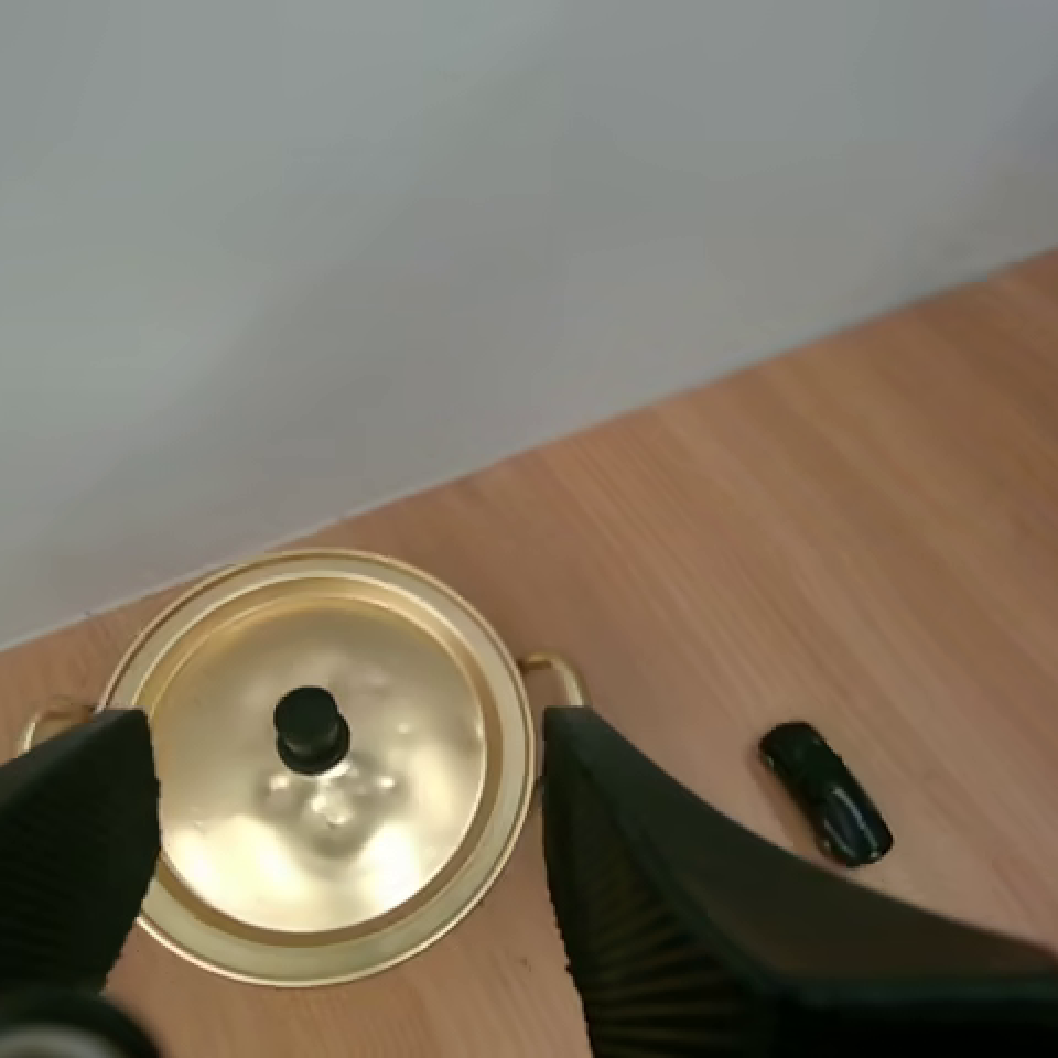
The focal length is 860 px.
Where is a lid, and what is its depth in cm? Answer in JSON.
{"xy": [382, 818], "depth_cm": 31.0}
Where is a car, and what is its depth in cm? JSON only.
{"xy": [825, 790], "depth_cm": 37.5}
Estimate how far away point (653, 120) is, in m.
0.34
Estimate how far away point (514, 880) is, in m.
0.37
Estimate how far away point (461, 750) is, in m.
0.32
